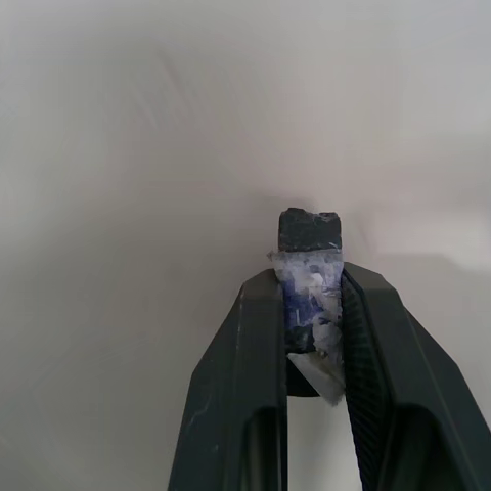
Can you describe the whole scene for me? Two dark gripper fingers reach in from the bottom of the view and pinch a small object with a dark end and a tattered white and bluish-purple middle. Behind them is a plain, pale greyish surface with soft shadows and a brighter patch on the right. Nothing else is clearly visible on the surface.
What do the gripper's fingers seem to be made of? Dark plastic or rubber, it seems.
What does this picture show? A dark gripper is holding a small, worn-looking dark object with a ragged white and bluish-purple covering above a pale surface.
Find the depth of the small dark grey block at (310, 230). A rough figure will do. Answer in a sentence. From the lens, the small dark grey block at (310, 230) is about 0.09 metres away.
